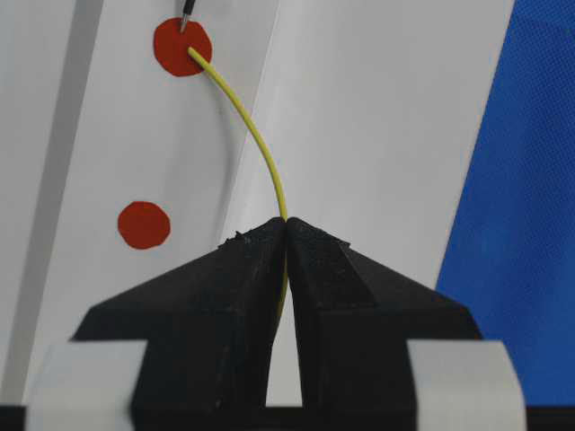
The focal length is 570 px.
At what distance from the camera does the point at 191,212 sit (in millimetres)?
190

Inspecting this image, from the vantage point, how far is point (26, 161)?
0.636 feet

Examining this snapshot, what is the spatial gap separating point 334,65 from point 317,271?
0.115 metres

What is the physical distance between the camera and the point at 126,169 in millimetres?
186

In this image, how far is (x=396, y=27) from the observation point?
0.654ft

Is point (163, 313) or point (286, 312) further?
point (286, 312)

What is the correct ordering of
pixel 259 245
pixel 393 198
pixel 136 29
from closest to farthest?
pixel 259 245 < pixel 136 29 < pixel 393 198

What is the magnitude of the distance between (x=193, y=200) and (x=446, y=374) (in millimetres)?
135

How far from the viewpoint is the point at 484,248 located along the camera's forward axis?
0.227m

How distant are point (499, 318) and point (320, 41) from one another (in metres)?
0.132

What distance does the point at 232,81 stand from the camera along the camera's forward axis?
18.4 cm

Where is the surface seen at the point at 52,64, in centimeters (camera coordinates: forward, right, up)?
(18.7, -7.4, 4.8)

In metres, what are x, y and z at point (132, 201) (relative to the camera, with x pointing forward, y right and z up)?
(0.188, -0.048, 0.003)

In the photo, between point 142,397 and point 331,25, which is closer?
point 142,397

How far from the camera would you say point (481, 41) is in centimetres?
20.2

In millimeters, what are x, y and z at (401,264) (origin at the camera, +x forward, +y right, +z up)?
(219, 48, -20)

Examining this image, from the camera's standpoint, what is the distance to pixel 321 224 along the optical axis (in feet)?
0.701

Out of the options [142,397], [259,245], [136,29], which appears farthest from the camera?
[136,29]

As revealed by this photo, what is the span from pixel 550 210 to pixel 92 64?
178mm

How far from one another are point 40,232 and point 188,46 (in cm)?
8.3

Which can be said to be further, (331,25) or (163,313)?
(331,25)

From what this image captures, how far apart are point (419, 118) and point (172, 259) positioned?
10.0 cm

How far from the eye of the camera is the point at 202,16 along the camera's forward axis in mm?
180
